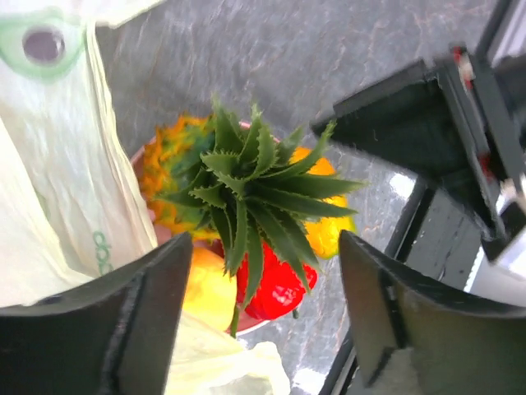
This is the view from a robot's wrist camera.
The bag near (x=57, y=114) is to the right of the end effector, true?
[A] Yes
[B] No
B
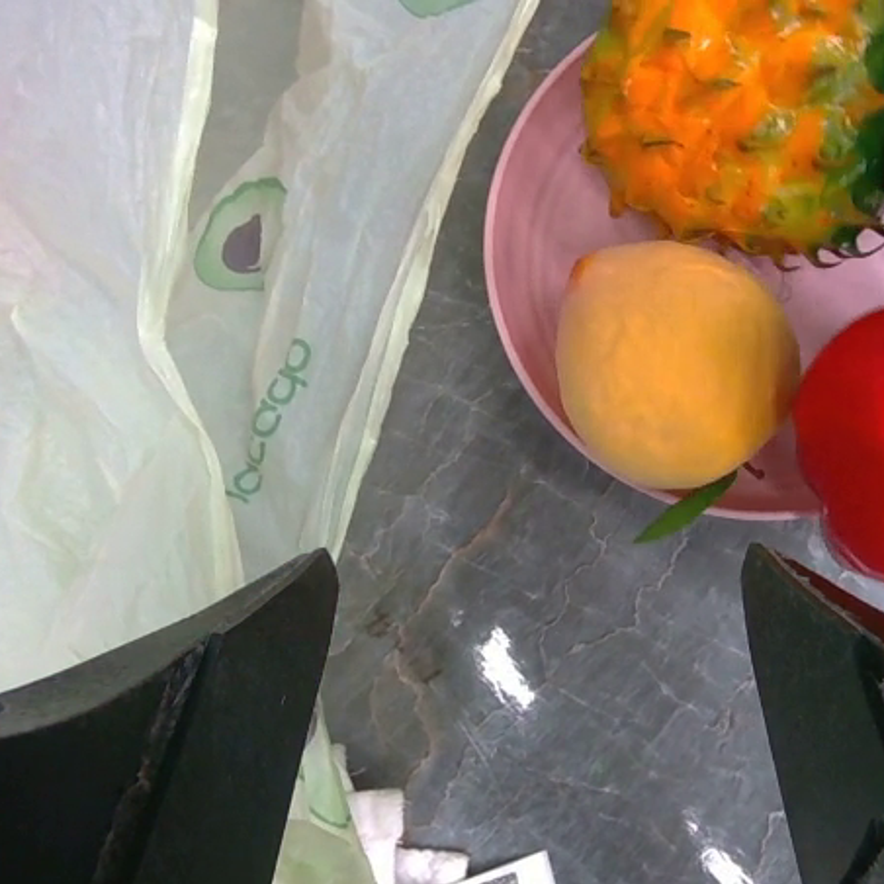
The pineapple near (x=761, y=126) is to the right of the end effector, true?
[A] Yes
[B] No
A
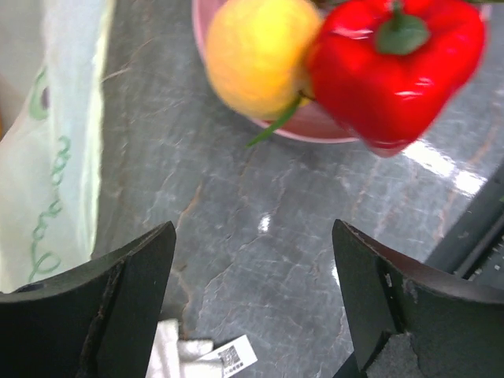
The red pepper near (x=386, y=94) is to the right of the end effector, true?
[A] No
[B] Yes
B
